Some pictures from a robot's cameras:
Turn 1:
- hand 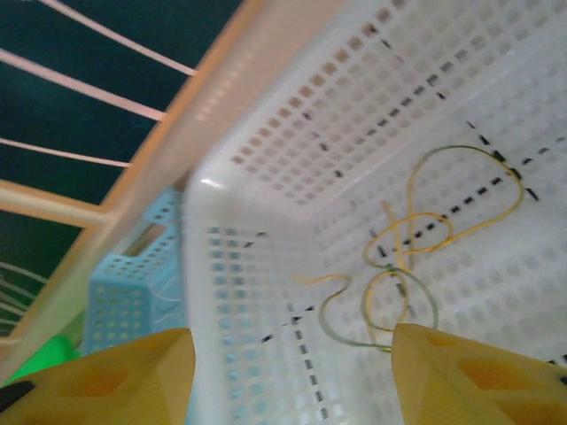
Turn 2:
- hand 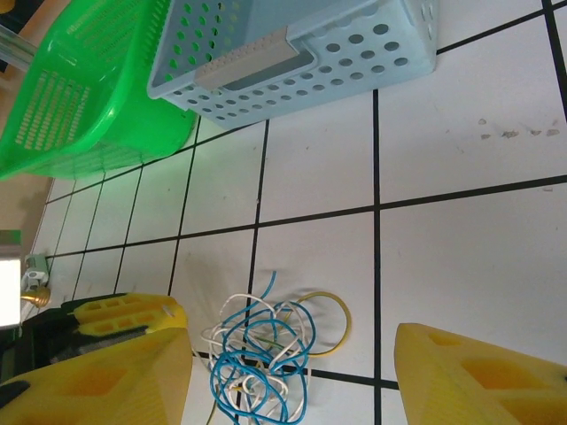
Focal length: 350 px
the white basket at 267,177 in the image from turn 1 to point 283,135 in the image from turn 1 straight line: 1.6 inches.
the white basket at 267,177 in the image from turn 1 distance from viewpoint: 11.1 inches.
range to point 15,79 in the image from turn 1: 10.9 inches.
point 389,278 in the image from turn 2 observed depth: 7.9 inches.
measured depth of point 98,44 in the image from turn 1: 10.8 inches.
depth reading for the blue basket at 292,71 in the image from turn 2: 9.0 inches.
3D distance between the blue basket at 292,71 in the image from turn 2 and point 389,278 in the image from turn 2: 5.7 inches.
